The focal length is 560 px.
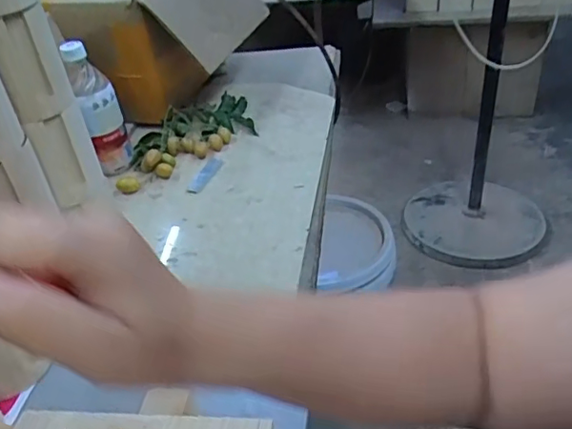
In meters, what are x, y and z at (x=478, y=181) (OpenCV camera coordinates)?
(0.541, -0.093, 1.574)

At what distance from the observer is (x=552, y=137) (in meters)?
2.191

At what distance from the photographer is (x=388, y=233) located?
111.1 cm

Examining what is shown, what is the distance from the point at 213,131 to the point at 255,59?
353mm

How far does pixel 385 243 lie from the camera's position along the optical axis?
3.533 ft

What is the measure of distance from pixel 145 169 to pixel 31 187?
289 mm

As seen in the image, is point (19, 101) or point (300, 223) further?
point (300, 223)

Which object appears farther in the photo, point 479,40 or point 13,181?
point 479,40

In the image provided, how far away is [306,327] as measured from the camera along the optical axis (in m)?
0.282

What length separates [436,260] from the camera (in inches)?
62.53

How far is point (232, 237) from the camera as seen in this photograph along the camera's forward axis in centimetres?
66.5

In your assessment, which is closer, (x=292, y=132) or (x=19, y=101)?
(x=19, y=101)

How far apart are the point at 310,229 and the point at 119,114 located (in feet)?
1.047

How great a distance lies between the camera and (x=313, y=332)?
0.924 feet

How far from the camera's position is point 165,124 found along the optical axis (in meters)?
0.858

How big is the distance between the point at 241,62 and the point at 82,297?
965 millimetres

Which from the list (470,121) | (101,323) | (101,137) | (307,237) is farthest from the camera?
(470,121)

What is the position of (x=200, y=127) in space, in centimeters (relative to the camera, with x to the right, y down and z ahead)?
(-13.0, -13.3, 85.0)

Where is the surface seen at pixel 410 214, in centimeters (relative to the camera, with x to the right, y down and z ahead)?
(38.5, 0.1, 172.7)

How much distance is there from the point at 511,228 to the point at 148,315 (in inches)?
64.78

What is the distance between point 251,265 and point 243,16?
561 mm

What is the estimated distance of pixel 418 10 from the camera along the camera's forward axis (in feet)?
7.054

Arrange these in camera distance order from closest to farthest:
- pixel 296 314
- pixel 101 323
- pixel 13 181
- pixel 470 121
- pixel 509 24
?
1. pixel 101 323
2. pixel 296 314
3. pixel 13 181
4. pixel 509 24
5. pixel 470 121
